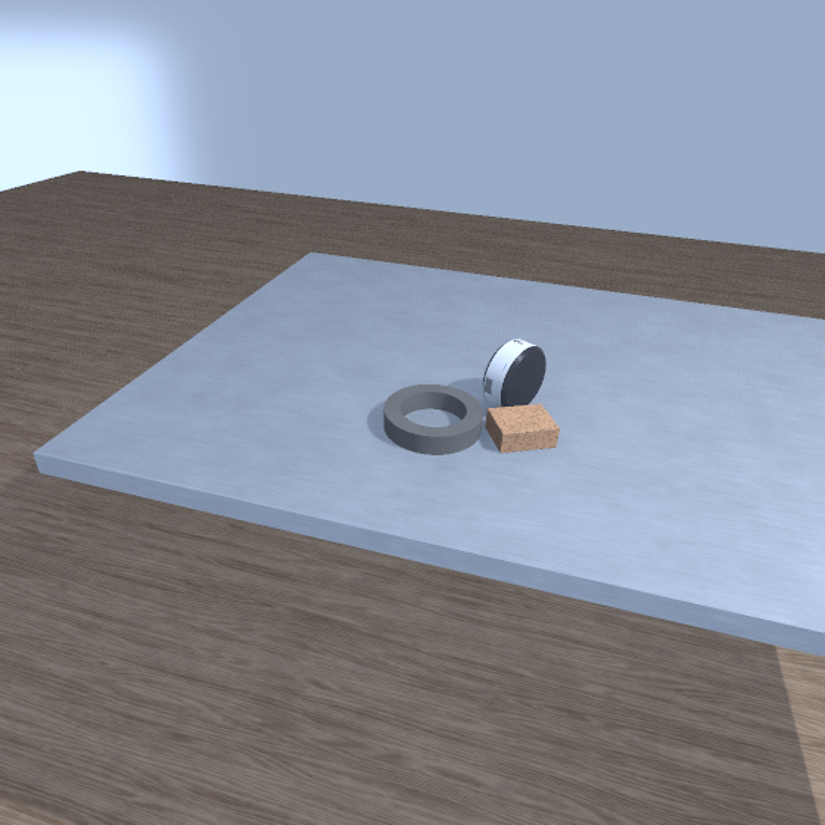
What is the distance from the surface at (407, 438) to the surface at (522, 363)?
15.9 cm.
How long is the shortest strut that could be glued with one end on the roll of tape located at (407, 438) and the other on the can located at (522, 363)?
1.2 cm.
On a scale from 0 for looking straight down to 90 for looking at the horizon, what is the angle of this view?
58 degrees.
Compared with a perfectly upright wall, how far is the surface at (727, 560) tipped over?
90 degrees.
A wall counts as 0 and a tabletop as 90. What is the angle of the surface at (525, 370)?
0 degrees.
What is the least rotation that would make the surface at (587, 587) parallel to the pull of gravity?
1 degree.
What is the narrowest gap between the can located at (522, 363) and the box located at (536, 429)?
0.7 cm.
